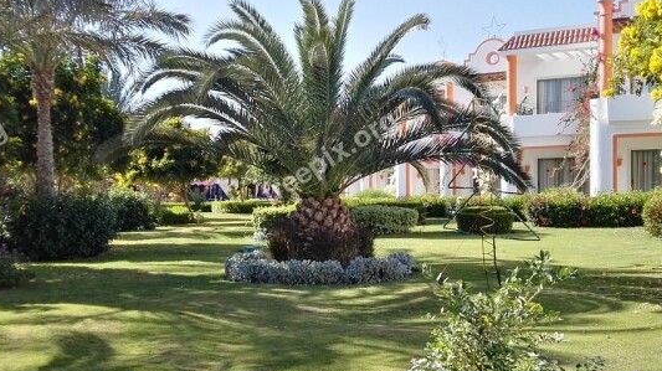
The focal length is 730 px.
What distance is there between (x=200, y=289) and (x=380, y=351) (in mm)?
5077

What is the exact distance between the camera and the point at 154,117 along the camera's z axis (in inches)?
505

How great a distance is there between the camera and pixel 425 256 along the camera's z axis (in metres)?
16.2

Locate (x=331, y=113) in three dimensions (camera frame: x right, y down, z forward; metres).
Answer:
(0.00, -1.25, 12.64)

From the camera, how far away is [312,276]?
12.3 m

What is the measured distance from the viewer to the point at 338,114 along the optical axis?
41.0ft

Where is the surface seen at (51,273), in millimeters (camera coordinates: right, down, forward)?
(-5282, 1673, 13997)

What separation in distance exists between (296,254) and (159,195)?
2586cm

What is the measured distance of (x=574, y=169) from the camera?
30598 mm

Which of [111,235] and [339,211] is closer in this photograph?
[339,211]

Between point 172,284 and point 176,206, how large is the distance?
23.2m

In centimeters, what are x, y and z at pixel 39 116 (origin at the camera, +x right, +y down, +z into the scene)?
(-673, -160, 1717)

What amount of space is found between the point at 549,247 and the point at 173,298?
1046cm

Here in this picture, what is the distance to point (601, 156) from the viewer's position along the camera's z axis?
2668 centimetres

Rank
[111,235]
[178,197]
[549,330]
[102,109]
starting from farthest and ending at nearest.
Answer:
[178,197]
[102,109]
[111,235]
[549,330]

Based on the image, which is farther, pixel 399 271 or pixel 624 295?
pixel 399 271

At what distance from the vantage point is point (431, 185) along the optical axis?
122 feet

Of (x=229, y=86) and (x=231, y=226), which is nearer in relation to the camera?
(x=229, y=86)

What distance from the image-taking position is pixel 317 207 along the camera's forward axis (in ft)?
44.1

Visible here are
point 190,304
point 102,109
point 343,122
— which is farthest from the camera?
point 102,109

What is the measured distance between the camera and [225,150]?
13483 mm

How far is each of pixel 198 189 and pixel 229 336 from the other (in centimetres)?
5184

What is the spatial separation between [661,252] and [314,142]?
8.73 metres
